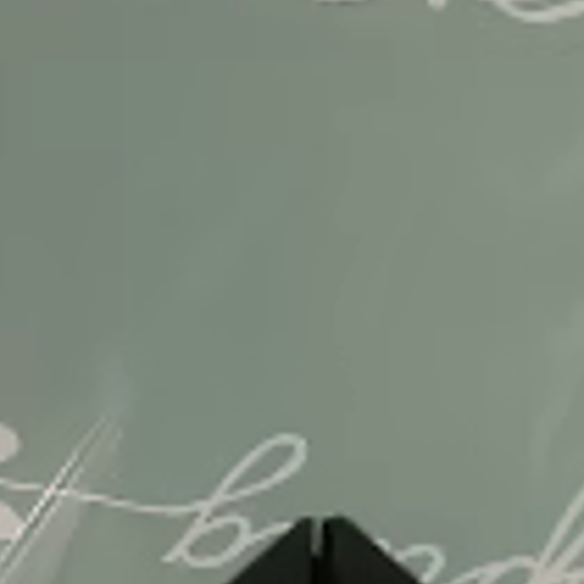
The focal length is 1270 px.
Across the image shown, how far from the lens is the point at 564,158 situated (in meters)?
0.232

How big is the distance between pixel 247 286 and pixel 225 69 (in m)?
0.043

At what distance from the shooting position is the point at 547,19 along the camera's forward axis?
0.224 m

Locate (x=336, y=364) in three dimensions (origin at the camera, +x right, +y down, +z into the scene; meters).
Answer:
(0.009, 0.015, 0.257)

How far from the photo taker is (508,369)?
250 mm

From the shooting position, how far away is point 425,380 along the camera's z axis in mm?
254

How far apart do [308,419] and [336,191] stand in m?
0.050

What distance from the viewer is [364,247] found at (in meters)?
0.246

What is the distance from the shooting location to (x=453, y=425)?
0.257 metres

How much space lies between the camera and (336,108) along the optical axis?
0.238 metres

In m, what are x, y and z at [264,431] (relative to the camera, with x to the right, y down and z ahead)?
(-0.006, 0.029, 0.266)

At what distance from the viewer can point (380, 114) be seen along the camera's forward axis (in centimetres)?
23.6

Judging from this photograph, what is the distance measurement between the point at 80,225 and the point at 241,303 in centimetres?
3.6

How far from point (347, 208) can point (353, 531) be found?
7.7cm

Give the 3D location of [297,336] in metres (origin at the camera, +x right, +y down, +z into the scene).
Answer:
(0.001, 0.009, 0.256)

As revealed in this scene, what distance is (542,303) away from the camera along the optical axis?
0.243 metres

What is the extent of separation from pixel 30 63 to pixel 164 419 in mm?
78
